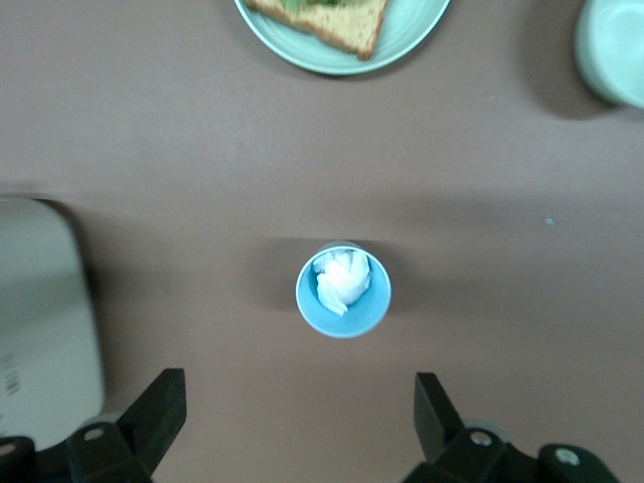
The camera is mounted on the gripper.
fingertip-to-white tissue seen at (343, 269) lateral offset: Right 2.7 centimetres
offset to the green plate seen at (410, 19), gripper frame: Right 8.5 centimetres / up 24.5 centimetres / forward 19.9 centimetres
the pale green bowl seen at (609, 39) left/right of gripper: Right
Cam-frame end effector up/down to face the pale green bowl seen at (609, 39): Up
Own-frame vertical TCP shift toward the white tissue seen at (343, 269): Up
